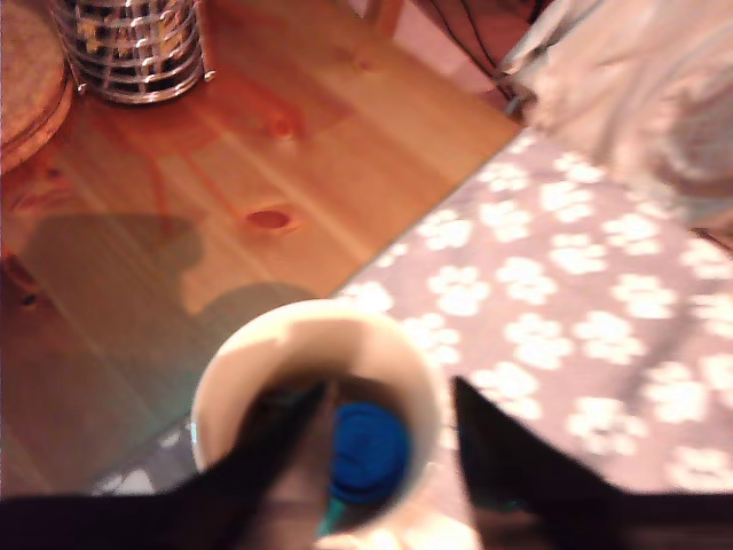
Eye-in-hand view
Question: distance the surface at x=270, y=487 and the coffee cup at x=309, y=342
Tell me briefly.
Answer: ~12.0 centimeters

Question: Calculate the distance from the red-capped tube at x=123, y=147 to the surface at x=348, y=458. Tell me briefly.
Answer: No red-capped tube in view, so I can't say.

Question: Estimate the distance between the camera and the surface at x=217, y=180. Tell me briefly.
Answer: Roughly 32.5 centimeters.

